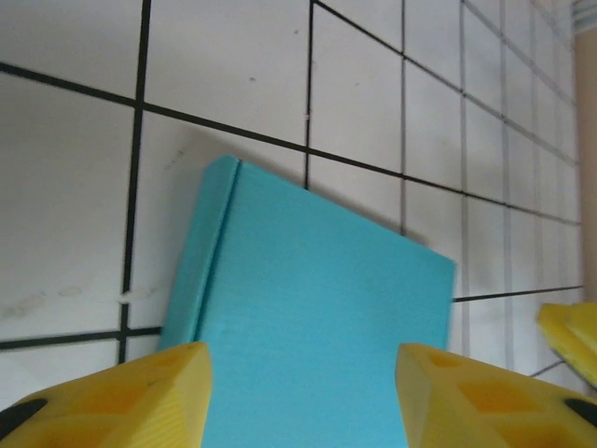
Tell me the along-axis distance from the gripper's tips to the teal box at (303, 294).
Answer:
Depth-wise, along the approach, the teal box at (303, 294) lies in front of the fingers by 8.0 cm.
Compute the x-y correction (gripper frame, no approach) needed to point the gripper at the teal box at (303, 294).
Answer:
The sideways and vertical offset from the gripper's axis to the teal box at (303, 294) is 0.1 cm right and 3.9 cm down.
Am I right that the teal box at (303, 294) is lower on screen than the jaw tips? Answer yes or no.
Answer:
No.
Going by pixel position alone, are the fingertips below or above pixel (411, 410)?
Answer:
The fingertips appear above pixel (411, 410) in the photo.
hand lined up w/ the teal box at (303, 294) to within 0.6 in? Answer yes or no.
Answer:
No
